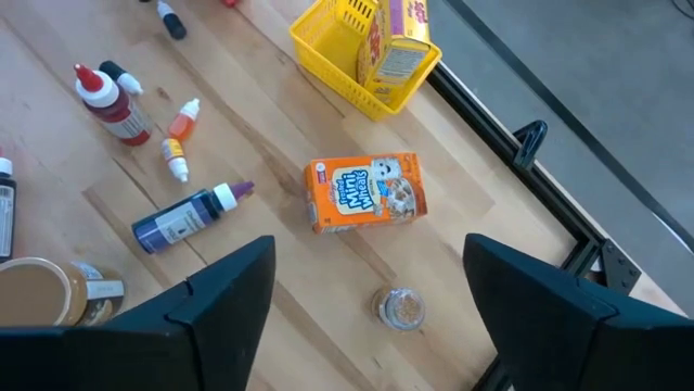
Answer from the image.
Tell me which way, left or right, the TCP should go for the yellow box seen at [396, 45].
That's right.
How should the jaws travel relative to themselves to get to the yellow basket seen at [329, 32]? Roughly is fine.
Move 33 mm left, 89 mm up and 403 mm forward.
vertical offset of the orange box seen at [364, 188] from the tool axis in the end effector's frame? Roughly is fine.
The up/down offset of the orange box seen at [364, 188] from the tool axis, in the gripper's frame, is 72 mm down.
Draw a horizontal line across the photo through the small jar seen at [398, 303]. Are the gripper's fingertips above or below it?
The gripper's fingertips appear above the small jar seen at [398, 303] in the photo.
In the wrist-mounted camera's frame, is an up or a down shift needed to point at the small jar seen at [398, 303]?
Down from the camera's view.
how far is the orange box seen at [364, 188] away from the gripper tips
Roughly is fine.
It measures 266 mm.
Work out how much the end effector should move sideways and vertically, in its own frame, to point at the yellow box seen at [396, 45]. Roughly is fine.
To line the gripper up with the yellow box seen at [396, 45] in its own frame, it should move 37 mm right and 69 mm up.
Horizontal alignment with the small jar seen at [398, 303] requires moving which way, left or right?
From what I can see, right.
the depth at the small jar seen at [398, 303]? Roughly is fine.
I'd say 337 mm.
